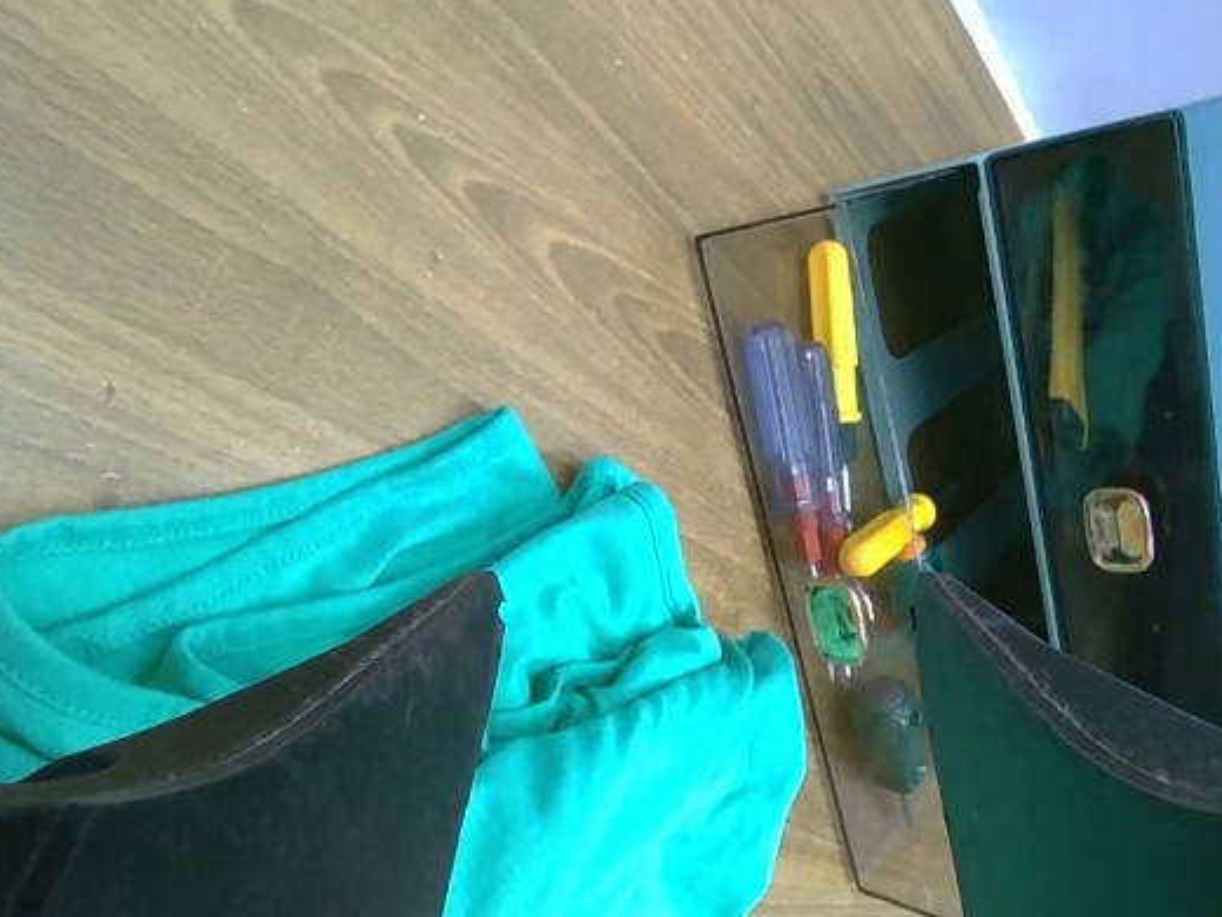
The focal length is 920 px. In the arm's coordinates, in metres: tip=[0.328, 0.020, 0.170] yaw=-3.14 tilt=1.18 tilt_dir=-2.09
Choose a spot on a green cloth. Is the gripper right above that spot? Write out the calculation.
Green cloth: pixel (638, 772)
Going straight down, the gripper lands at: (290, 571)
Error right in the image ≈ 0.079 m
Error up in the image ≈ -0.060 m
Image right, in the arm's axes = (cos(yaw), sin(yaw)) = (cos(-3.14), sin(-3.14)) = (-1.000, -0.002)
Image up, in the arm's axes = (-sin(yaw), cos(yaw)) = (0.002, -1.000)
Move = error right · image right + error up · image up = 0.079 · (-1.000, -0.002) + (-0.060) · (0.002, -1.000) = (-0.079, 0.060) m
Target = tip + move = (0.328, 0.020) + (-0.079, 0.060) = (0.249, 0.080) m
Distance to move = √((-0.079)² + 0.060²) = 0.099 m
Lined up (within 0.02 m)? 0.099 ≥ 0.02, so no
